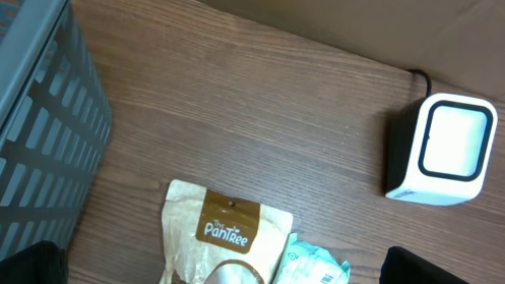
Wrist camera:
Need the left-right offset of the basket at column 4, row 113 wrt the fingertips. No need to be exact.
left 9 cm
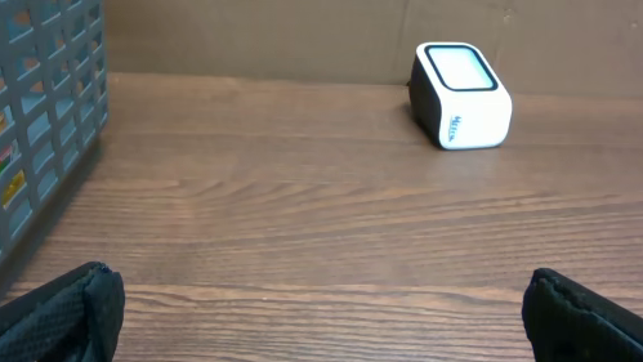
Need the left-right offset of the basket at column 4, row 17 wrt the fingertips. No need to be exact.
left 17 cm
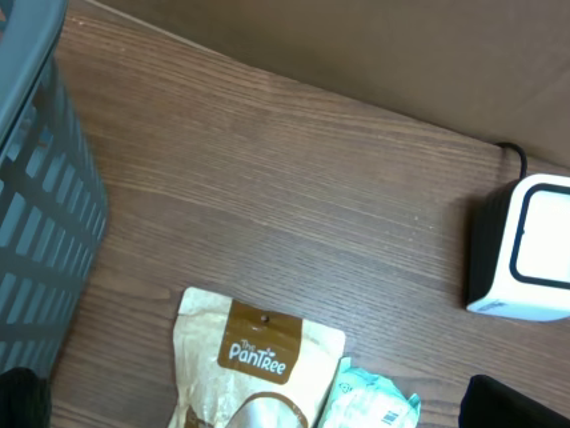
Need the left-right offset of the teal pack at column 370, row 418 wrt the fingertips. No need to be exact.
right 10 cm
